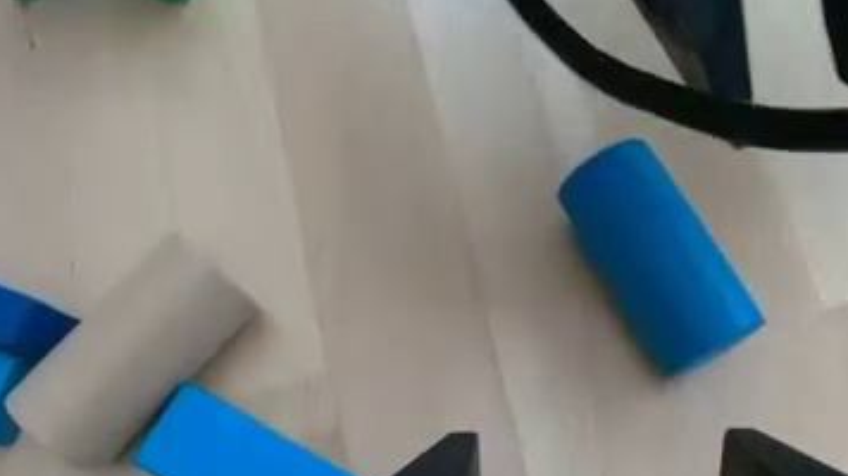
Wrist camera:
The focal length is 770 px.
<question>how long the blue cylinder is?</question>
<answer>Probably 6 cm.</answer>
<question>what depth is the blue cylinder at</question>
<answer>Maybe 20 cm.</answer>
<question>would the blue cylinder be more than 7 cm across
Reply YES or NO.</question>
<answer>NO</answer>
